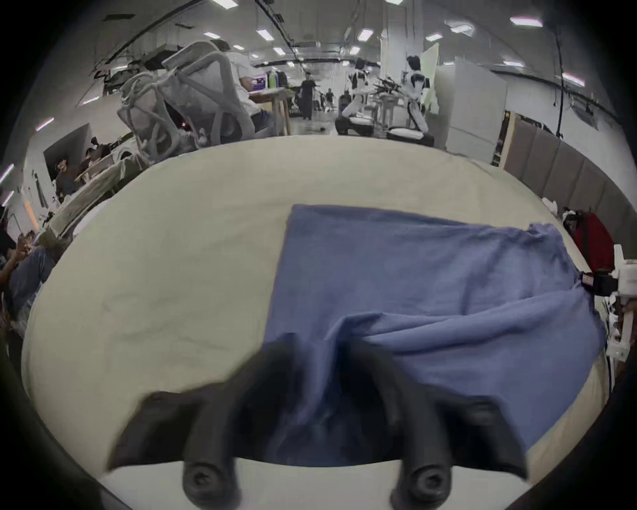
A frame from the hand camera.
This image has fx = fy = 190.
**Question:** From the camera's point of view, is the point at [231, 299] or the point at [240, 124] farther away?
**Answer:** The point at [240, 124].

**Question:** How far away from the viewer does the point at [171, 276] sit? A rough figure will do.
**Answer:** 17 centimeters.

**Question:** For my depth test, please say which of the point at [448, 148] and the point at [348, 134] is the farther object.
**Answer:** The point at [348, 134].

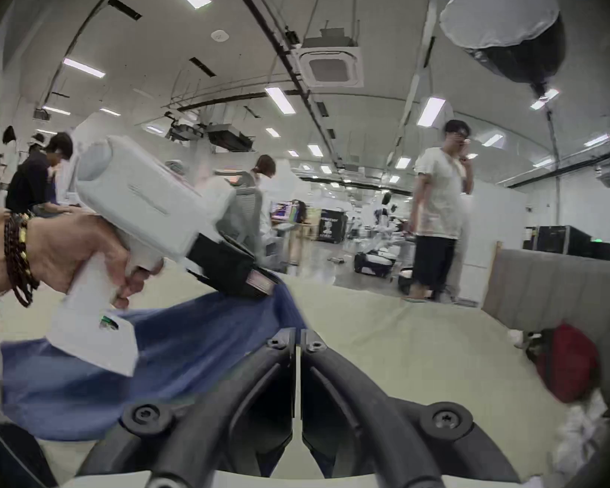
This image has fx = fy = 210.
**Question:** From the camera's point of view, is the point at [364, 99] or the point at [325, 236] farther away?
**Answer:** The point at [325, 236].

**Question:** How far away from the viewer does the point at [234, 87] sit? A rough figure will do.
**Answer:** 539 centimeters.

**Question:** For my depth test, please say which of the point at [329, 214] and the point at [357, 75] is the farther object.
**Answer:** The point at [329, 214].

